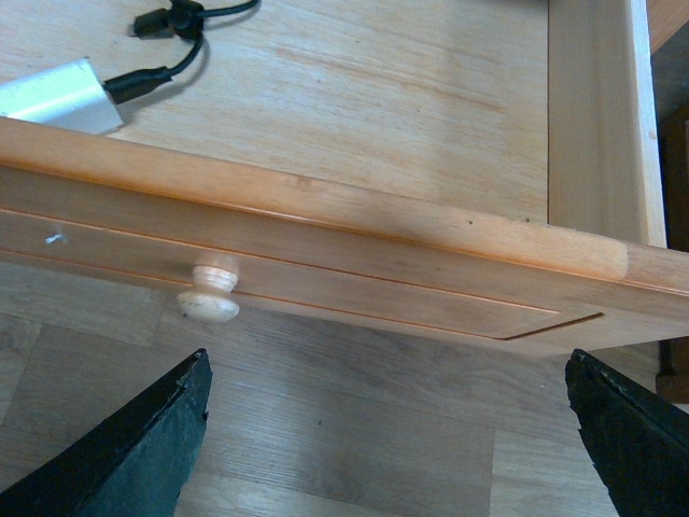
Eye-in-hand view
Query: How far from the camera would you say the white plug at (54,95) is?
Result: 19.6 cm
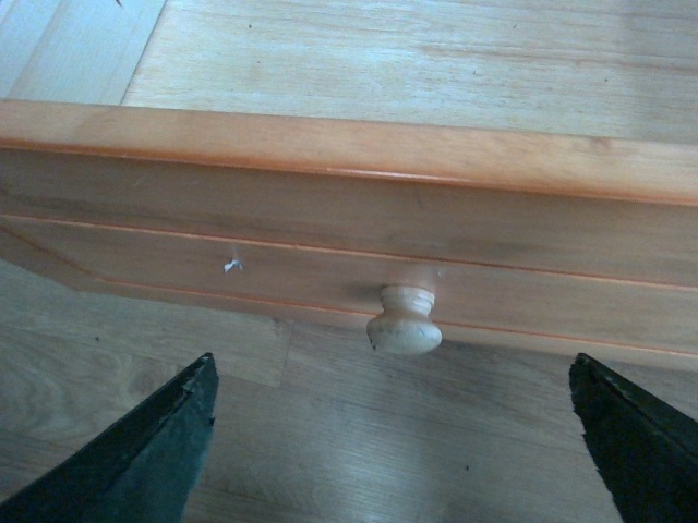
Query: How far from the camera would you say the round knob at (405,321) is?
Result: 13.5 cm
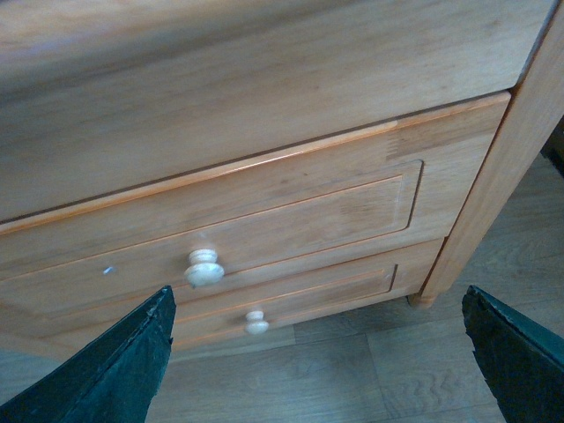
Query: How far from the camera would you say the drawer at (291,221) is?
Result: 21.9 cm
